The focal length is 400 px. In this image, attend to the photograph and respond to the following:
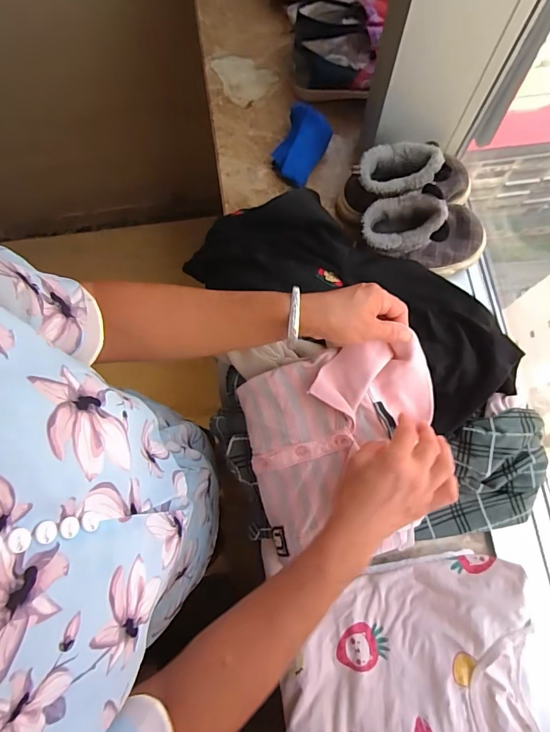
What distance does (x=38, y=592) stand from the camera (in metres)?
0.215

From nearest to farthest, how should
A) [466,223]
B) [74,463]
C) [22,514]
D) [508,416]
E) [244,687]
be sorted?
[22,514]
[74,463]
[244,687]
[508,416]
[466,223]

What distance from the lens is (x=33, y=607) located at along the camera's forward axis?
0.210 m

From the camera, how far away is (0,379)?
24.7 centimetres

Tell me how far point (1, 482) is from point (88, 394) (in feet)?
0.278

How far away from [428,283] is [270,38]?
0.747 metres

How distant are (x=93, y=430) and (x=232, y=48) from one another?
1010mm

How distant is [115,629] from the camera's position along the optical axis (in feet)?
0.812

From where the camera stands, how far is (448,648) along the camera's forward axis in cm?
44.6

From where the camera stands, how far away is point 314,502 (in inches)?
17.00

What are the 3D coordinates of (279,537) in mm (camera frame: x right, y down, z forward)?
(6, 204, 459)

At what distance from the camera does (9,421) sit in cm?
23.7

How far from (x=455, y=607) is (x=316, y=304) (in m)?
0.389

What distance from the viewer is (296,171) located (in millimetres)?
731

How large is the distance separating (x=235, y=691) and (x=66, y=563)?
0.623 feet

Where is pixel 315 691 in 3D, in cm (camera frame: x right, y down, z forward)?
(4.8, 37.7, 43.5)

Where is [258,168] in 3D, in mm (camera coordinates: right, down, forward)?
(-27, -358, 755)

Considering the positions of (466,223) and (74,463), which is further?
(466,223)

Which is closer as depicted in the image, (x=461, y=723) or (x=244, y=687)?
(x=244, y=687)

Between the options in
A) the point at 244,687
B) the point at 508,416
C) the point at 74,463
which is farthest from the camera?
the point at 508,416

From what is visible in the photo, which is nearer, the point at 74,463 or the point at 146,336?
the point at 74,463

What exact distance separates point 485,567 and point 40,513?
480 mm

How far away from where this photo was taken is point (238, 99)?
2.762 feet
